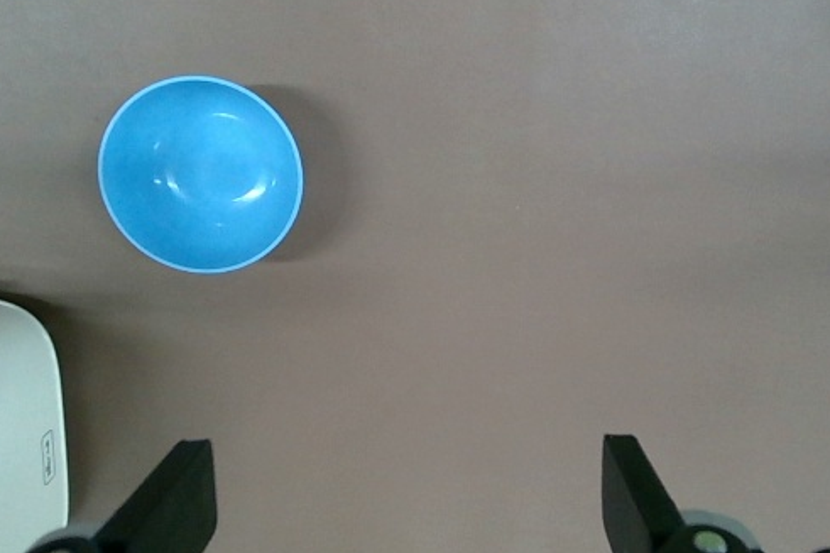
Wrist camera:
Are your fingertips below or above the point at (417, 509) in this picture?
Above
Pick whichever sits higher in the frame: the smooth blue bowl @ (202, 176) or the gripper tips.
The smooth blue bowl @ (202, 176)
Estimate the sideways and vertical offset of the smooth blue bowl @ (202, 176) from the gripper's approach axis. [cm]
Left 17.6 cm, up 5.3 cm
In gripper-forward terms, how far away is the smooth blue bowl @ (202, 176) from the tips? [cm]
About 32.4 cm
